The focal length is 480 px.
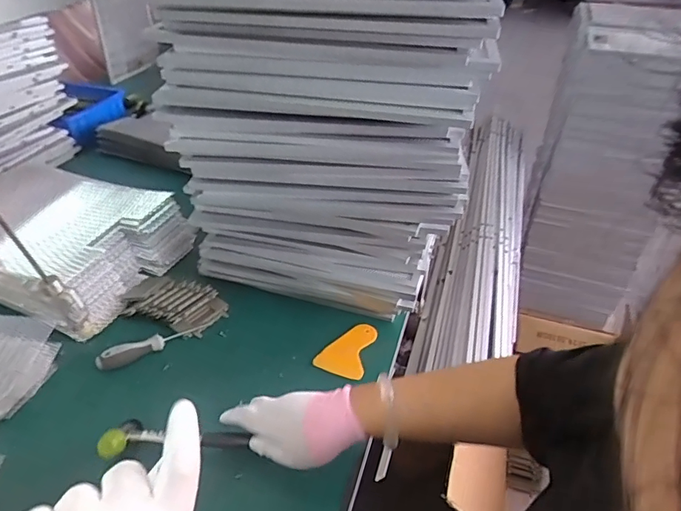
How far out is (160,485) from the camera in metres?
0.267

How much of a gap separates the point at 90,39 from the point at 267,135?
143.0cm

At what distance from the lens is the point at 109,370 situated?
65.9cm

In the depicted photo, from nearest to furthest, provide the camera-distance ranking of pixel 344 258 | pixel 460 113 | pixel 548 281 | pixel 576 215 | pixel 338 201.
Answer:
pixel 460 113
pixel 338 201
pixel 344 258
pixel 576 215
pixel 548 281

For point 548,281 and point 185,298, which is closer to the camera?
point 185,298

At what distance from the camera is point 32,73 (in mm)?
988

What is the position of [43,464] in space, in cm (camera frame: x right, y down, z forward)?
(-35.7, 25.1, 58.0)

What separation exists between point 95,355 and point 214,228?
24.1 centimetres

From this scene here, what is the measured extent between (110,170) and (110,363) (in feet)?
2.097

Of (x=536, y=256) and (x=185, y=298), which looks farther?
(x=536, y=256)

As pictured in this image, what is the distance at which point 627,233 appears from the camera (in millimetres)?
1463

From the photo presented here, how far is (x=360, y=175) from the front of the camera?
0.578m

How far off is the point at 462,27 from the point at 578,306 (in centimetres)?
141.5

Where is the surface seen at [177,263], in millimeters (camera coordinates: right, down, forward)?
(-285, 14, 844)

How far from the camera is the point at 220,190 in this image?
2.021 feet

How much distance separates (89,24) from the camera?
62.56 inches

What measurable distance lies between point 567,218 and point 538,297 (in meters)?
0.315

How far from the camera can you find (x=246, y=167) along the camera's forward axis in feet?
1.921

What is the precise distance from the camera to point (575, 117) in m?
1.274

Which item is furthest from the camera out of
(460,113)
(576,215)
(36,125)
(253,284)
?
(576,215)

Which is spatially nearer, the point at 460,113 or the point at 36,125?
the point at 460,113

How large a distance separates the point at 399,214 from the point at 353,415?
250 millimetres

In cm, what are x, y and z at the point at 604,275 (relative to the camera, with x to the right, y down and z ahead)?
(85.1, 6.3, 156.0)
